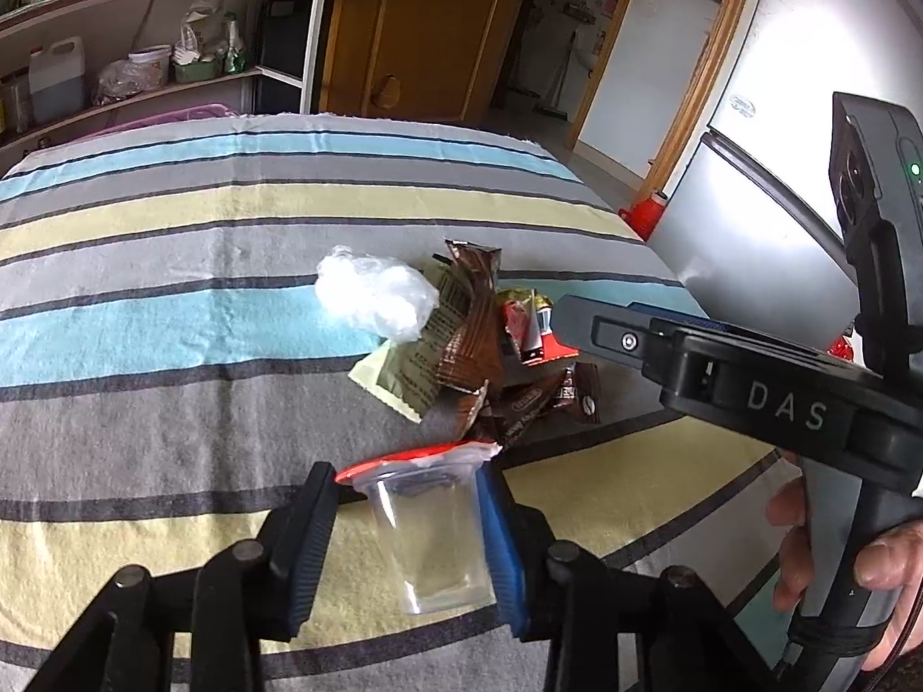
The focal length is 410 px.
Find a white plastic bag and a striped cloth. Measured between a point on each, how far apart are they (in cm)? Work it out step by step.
White plastic bag: pixel (376, 295), depth: about 13.5 cm
Striped cloth: pixel (114, 373), depth: about 13.2 cm
Difference across the image: about 10.7 cm
Depth difference = 13.5 - 13.2 = 0.3 cm
Straight-line distance = sqrt(difference across the image^2 + depth difference^2) = sqrt(10.7^2 + 0.3^2) = 10.7 cm
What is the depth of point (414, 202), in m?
0.251
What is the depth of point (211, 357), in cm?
14.6
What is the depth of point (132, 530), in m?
0.100
